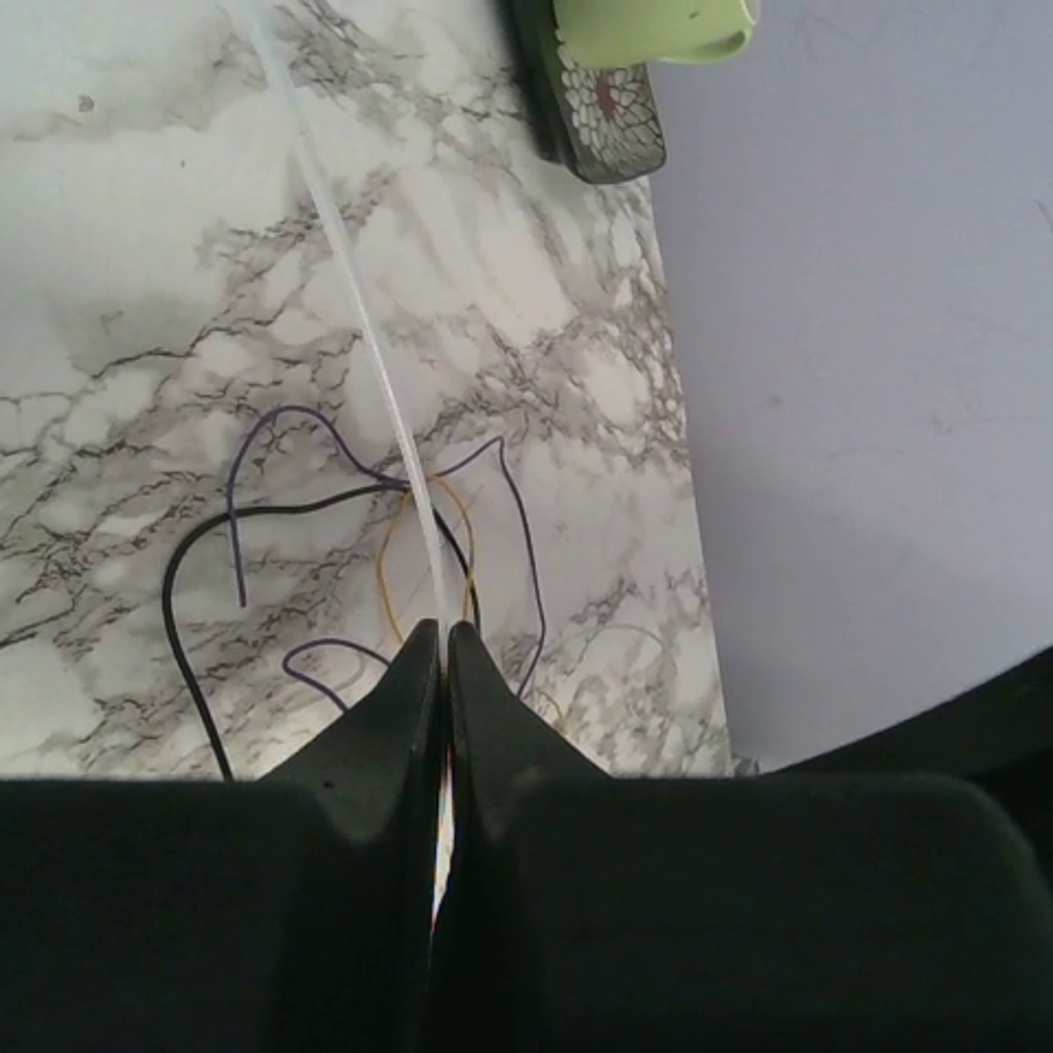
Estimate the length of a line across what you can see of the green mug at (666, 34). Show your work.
True span ≈ 11.9 cm
Opposite edges: (560, 34), (751, 34)
Span in the image = 751 − 560 = 191 px
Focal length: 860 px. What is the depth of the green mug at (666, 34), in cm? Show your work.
Distance from the camera = focal length × true span ÷ span in the image = 860 × 11.9 ÷ 191 = 53.6 cm
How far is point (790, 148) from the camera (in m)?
0.69
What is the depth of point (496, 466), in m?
0.41
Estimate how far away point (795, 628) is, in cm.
74.6
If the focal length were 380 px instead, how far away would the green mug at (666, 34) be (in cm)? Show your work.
Distance from the camera = focal length × true span ÷ span in the image = 380 × 11.9 ÷ 191 = 23.7 cm
